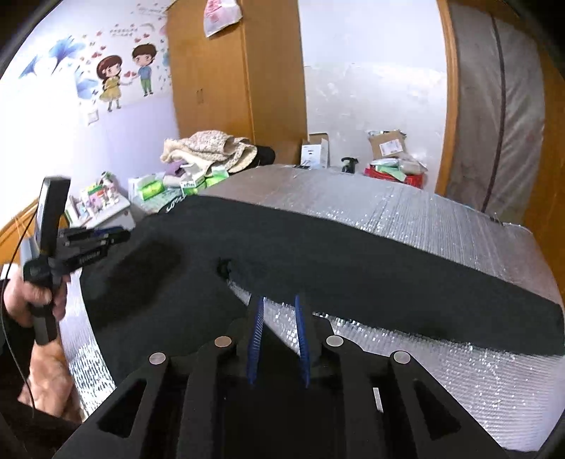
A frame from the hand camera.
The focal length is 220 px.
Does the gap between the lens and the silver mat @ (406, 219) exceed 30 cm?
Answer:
yep
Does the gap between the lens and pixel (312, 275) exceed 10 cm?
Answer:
yep
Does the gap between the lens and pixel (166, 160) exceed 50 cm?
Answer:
yep
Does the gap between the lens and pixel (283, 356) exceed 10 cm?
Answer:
yep
